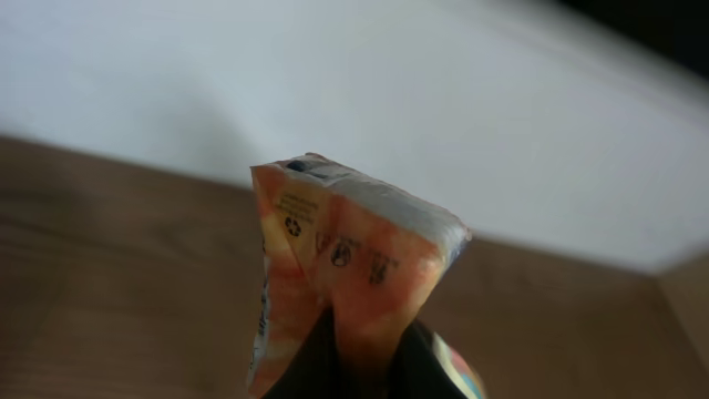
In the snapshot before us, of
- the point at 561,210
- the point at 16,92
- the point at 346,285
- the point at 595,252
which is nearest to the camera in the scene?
the point at 346,285

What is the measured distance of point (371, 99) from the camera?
17.48 inches

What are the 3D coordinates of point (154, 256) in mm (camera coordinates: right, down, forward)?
(-260, 72, 459)

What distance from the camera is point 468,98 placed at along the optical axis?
44.7 cm

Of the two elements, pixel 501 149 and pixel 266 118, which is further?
pixel 501 149

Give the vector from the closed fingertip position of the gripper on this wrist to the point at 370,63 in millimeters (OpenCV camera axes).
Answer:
(17, -189, 312)

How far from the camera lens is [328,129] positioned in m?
0.478

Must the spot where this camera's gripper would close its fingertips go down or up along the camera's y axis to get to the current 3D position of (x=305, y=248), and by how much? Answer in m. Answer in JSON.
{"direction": "up", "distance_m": 0.021}

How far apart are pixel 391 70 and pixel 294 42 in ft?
0.371

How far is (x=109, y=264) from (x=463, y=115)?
0.478 metres

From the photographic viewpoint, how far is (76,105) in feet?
1.444

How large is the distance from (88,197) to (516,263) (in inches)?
29.80

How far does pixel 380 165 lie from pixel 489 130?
158mm

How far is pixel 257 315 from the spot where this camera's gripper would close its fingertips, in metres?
0.412

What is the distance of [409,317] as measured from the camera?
0.075m

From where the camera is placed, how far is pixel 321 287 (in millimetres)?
87

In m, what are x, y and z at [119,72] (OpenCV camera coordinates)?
(-0.272, -0.146, 0.407)

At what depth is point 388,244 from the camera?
0.246 feet

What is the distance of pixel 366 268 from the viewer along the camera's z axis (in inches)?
3.05

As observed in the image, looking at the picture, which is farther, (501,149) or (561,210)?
(561,210)

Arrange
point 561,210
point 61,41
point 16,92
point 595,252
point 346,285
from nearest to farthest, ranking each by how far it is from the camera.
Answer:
point 346,285 < point 61,41 < point 16,92 < point 561,210 < point 595,252

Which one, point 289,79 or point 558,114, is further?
point 558,114

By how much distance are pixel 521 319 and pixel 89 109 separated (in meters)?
0.753

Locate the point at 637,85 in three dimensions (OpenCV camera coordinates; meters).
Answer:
(0.348, -0.142, 0.441)

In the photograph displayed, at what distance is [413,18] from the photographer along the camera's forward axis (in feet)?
1.213

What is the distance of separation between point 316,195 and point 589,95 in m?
0.489

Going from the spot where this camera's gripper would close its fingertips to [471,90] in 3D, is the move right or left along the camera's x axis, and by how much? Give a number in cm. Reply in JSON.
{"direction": "right", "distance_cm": 14.0}
